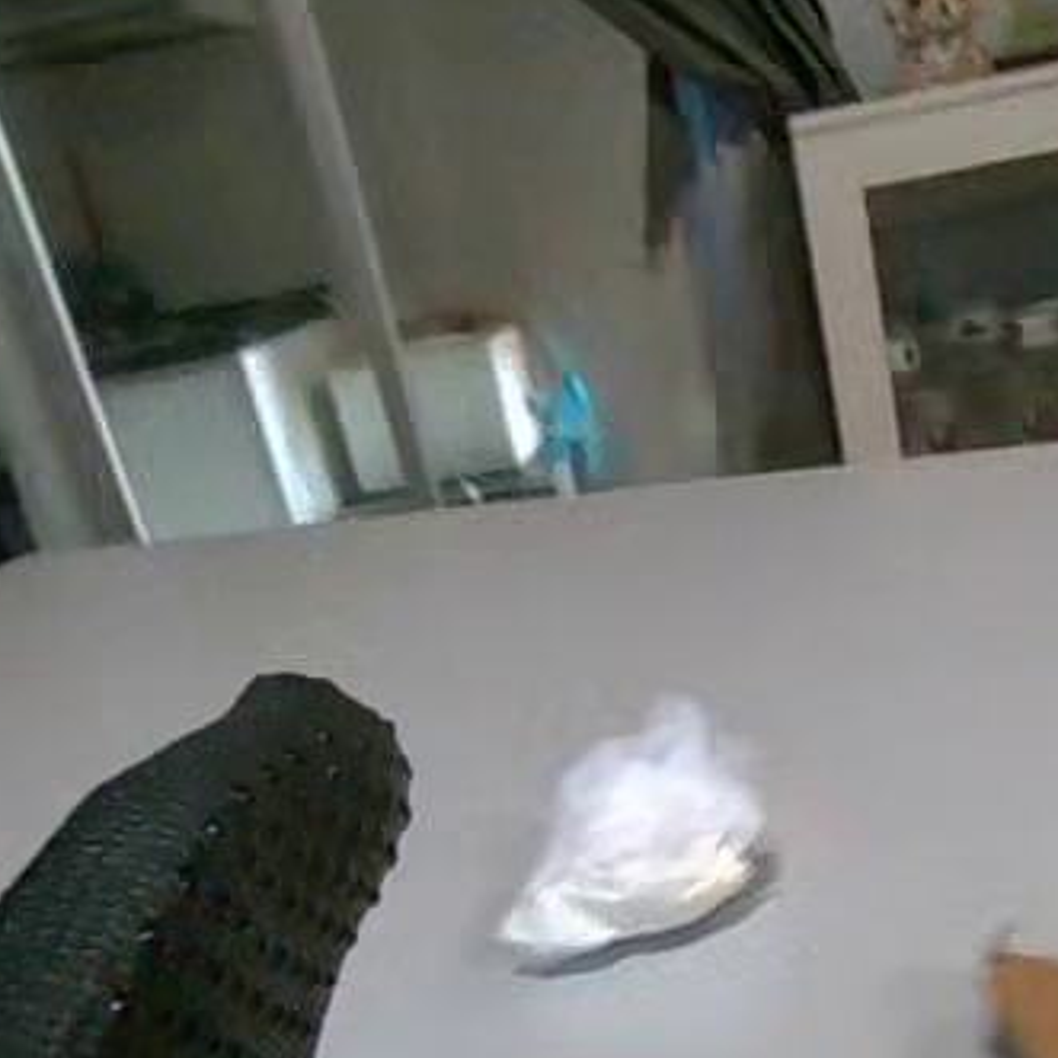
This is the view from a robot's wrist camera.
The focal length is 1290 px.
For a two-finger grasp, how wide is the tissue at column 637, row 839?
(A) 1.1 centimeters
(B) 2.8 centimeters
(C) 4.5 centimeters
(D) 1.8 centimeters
C
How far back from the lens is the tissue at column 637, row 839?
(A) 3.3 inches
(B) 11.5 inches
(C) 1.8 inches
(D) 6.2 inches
B
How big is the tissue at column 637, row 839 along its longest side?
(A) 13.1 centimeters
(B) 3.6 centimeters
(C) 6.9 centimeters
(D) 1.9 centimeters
C
